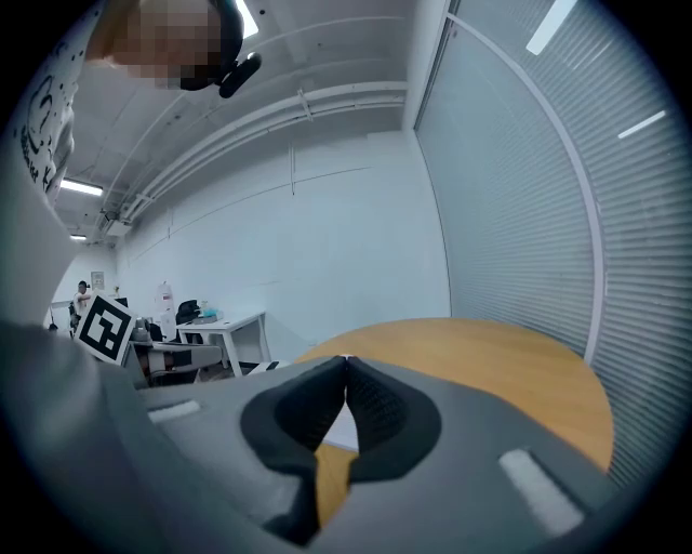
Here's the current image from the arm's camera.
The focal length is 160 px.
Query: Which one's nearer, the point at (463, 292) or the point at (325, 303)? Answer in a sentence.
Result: The closer one is the point at (463, 292).
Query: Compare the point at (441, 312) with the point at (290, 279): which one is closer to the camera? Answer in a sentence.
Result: Pretty sure it's the point at (441, 312).
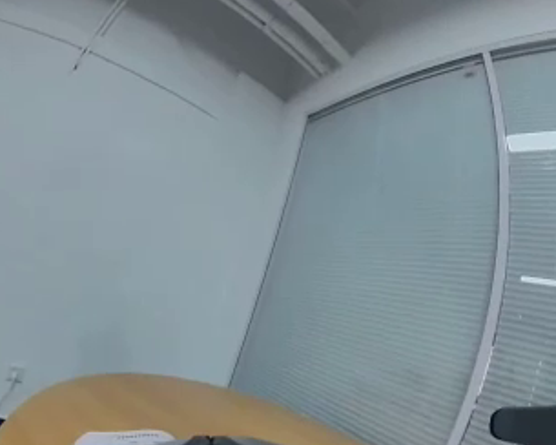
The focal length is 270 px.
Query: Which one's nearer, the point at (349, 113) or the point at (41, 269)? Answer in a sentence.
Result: The closer one is the point at (41, 269).
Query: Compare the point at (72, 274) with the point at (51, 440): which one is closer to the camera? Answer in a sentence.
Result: Pretty sure it's the point at (51, 440).
